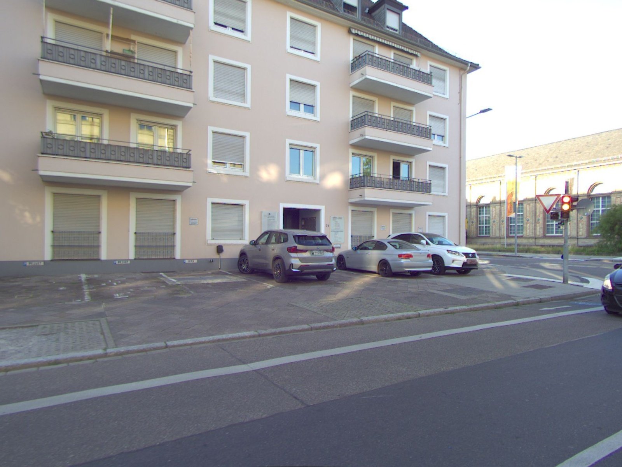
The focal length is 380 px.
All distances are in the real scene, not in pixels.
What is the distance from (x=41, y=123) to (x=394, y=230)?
555 inches

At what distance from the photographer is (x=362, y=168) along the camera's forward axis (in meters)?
21.4

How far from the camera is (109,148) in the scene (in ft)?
39.0

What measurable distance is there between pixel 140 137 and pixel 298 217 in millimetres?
8077

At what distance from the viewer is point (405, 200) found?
19170 millimetres

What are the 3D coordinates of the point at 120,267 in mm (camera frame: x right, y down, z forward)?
(-6594, 1147, 13087)

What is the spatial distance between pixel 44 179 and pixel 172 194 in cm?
395

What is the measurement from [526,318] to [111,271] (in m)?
11.6

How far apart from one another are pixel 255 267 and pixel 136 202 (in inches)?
190

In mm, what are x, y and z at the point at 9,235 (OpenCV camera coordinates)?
(-9190, 58, 11431)

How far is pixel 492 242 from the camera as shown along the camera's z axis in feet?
163

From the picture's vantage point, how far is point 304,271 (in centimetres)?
1168

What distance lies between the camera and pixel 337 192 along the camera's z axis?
59.1 ft

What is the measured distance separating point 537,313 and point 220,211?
36.5ft

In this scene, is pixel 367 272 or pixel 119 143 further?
pixel 367 272

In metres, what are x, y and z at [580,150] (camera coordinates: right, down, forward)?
(32.83, -9.67, 47.58)

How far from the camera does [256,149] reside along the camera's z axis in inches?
624

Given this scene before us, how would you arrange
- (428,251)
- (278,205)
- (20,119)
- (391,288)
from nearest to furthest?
(391,288) → (20,119) → (428,251) → (278,205)

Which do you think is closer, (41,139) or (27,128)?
(41,139)

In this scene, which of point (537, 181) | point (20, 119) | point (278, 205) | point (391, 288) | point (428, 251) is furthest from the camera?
point (537, 181)

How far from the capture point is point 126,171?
1211cm

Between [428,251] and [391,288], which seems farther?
[428,251]

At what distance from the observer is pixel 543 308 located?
8725 millimetres
